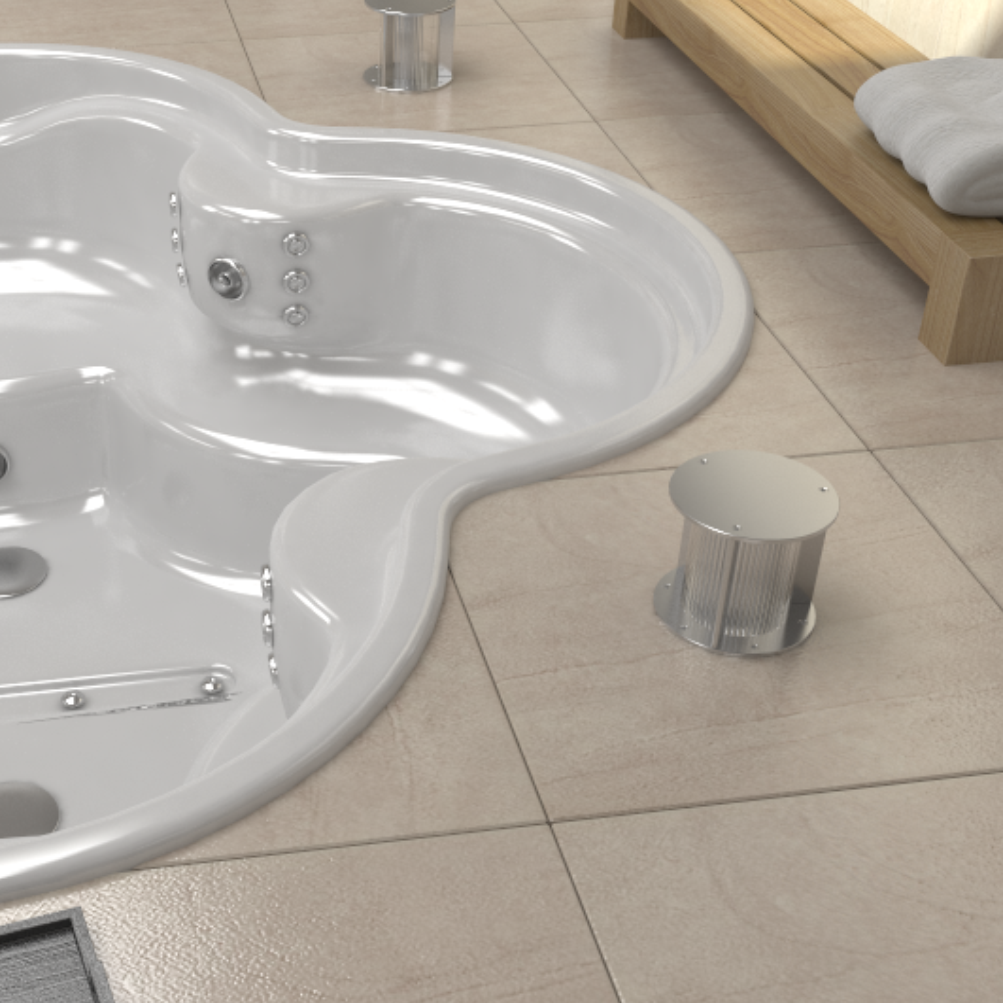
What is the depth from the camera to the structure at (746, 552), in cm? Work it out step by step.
Edges: (746, 450), (746, 655)
Real size parallel to the image plane ≈ 19.0 cm
Size in the image = 655 - 450 = 205 px
Focal length ≈ 1680 px
Distance = focal length · real size / size in the image = 1680 · 19.0 / 205 = 155.7 cm
